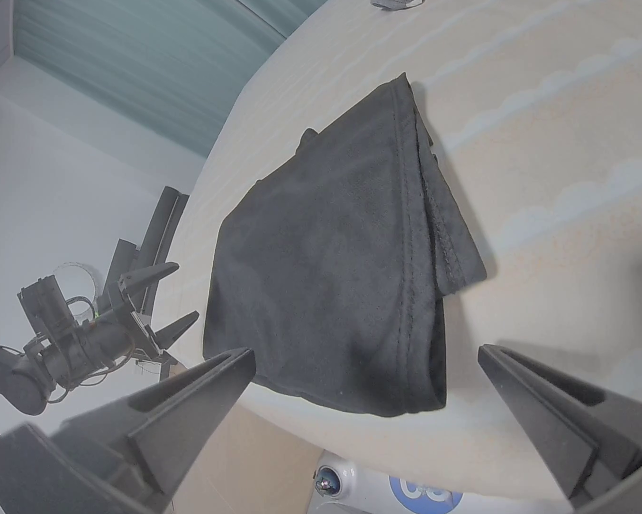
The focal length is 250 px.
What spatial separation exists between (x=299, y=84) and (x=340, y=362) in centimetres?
48.4

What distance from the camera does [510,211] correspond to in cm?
9.7

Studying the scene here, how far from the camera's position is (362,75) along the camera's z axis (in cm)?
24.5

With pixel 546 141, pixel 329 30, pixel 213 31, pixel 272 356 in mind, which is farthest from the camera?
pixel 213 31

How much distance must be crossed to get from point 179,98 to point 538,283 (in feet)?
8.297

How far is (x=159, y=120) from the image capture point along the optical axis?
1.975 metres

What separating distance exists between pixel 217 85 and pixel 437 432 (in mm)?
2252

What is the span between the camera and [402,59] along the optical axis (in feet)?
0.644

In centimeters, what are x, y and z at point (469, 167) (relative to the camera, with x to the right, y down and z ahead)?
(8.5, -5.1, 12.0)

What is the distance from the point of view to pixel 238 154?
0.558m

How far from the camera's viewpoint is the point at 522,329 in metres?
0.082

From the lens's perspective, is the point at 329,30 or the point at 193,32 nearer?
the point at 329,30

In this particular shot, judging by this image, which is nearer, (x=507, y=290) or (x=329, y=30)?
(x=507, y=290)

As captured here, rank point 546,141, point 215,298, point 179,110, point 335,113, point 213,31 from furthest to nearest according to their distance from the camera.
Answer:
point 179,110, point 213,31, point 215,298, point 335,113, point 546,141

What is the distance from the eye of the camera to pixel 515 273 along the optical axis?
90mm

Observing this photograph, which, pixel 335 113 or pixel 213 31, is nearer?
pixel 335 113

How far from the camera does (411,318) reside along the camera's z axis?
110 millimetres

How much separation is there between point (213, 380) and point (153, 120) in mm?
2829

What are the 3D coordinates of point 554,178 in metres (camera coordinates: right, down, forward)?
(0.110, -0.035, 0.081)

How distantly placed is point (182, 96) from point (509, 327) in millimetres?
2486

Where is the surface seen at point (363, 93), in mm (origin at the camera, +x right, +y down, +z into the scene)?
(41, -176, 230)

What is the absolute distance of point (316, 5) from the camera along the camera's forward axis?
100.5cm

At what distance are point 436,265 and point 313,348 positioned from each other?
0.294 feet
